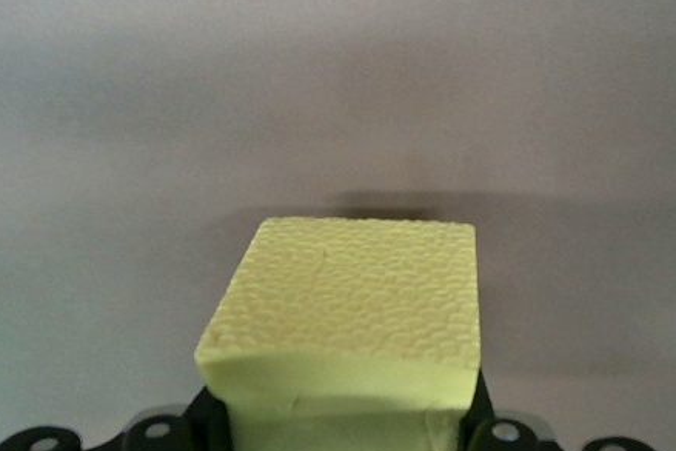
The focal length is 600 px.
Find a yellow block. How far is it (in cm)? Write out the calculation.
Location: (339, 350)
Opposite edges: (202, 375), (476, 375)
Size in the image = 476 − 202 = 274 px
Physical size ≈ 5.5 cm
Depth = focal length × physical size / size in the image = 600 × 5.5 / 274 = 12.0 cm
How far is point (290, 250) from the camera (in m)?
0.15
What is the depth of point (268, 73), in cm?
17.6
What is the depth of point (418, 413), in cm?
12.2
